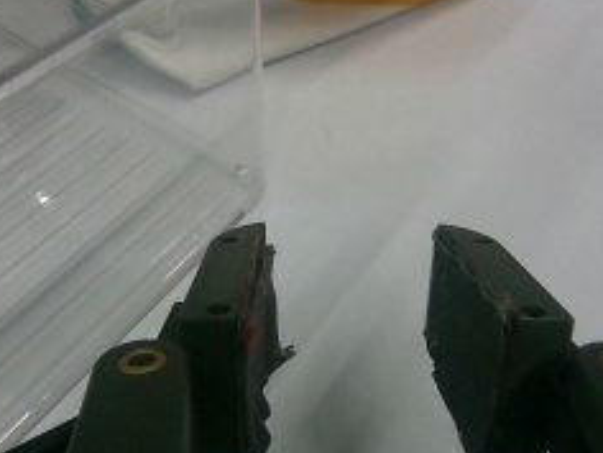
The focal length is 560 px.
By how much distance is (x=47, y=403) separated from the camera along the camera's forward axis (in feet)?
0.426

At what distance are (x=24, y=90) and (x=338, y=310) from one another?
136 mm

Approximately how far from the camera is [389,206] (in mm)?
168

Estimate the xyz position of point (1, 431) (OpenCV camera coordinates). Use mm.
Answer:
(-70, 47, 125)

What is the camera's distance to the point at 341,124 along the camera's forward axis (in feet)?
0.619

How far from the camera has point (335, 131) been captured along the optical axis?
187mm

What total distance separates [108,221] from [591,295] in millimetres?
138

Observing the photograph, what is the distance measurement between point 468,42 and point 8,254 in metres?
0.179

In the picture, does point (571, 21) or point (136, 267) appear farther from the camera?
point (571, 21)

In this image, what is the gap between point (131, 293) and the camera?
0.480 feet

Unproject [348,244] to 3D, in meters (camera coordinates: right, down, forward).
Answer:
(0.014, 0.005, 0.159)

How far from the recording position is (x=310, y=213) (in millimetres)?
166

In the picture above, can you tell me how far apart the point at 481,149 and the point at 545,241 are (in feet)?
0.126

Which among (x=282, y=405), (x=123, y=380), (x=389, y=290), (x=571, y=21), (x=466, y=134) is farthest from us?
(x=571, y=21)

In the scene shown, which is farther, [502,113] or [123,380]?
[502,113]

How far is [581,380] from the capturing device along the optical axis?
0.068m

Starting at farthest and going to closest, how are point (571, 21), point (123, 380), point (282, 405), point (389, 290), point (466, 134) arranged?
point (571, 21), point (466, 134), point (389, 290), point (282, 405), point (123, 380)

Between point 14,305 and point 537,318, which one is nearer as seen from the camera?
point 537,318

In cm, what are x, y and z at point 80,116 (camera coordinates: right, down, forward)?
(-7.4, -3.7, 18.9)

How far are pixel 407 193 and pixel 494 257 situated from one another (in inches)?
3.27

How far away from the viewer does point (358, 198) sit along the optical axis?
169mm

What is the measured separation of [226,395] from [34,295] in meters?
0.093

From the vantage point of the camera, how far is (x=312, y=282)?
15.1 cm
